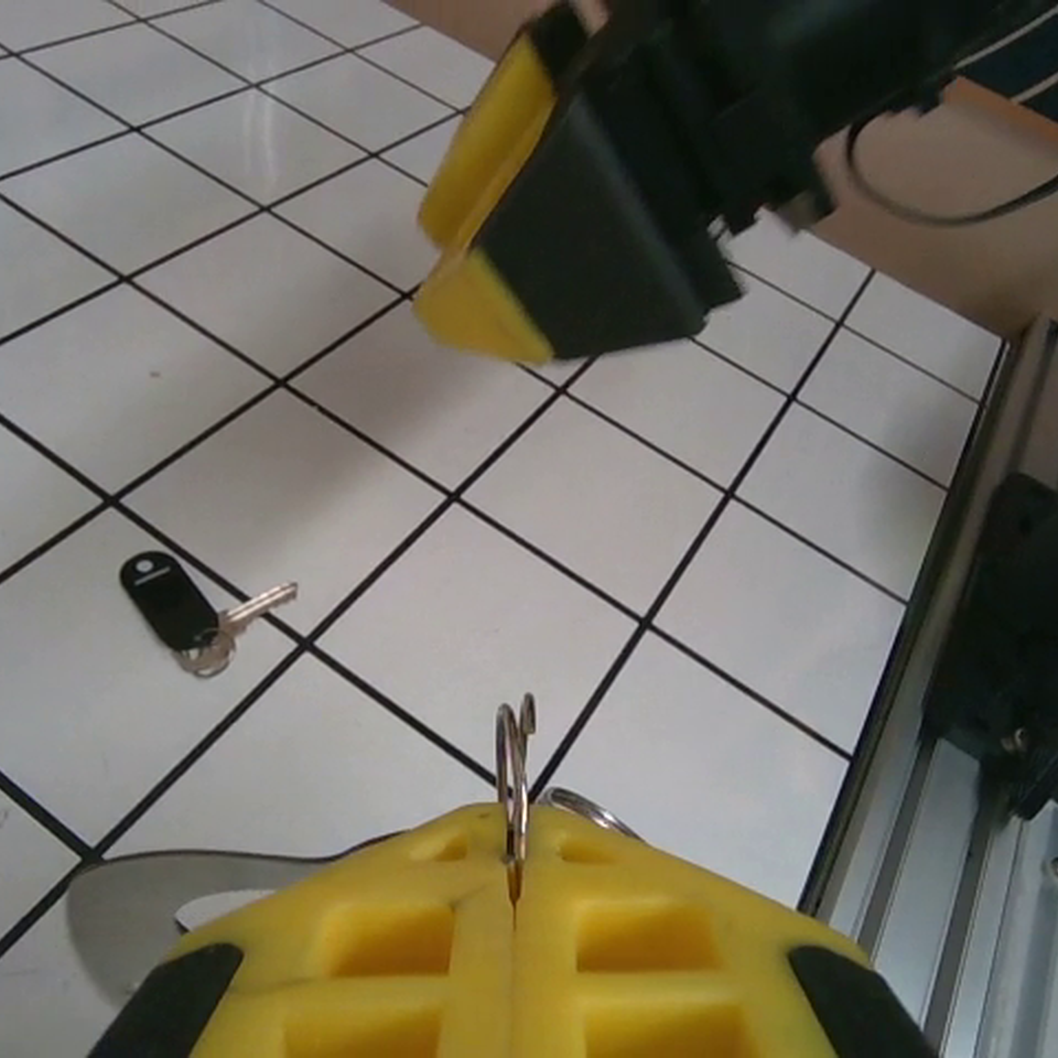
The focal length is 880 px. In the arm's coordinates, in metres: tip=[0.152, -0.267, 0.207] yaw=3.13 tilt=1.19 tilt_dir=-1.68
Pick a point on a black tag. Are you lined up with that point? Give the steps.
Black tag: pixel (177, 611)
Going straight down, the gripper lands: below the image
Gap right in the image ≈ -0.075 m
Gap up in the image ≈ 0.151 m
Image right, in the arm's axes = (cos(yaw), sin(yaw)) = (cos(3.13), sin(3.13)) = (-1.000, 0.012)
Image up, in the arm's axes = (-sin(yaw), cos(yaw)) = (-0.012, -1.000)
Move = gap right · image right + gap up · image up = -0.075 · (-1.000, 0.012) + 0.151 · (-0.012, -1.000) = (0.073, -0.152) m
New position = tip + move = (0.152, -0.267) + (0.073, -0.152) = (0.225, -0.419) m
Length of the move = √(0.073² + (-0.152)²) = 0.169 m
Lined up (within 0.02 m)? 0.169 ≥ 0.02, so no
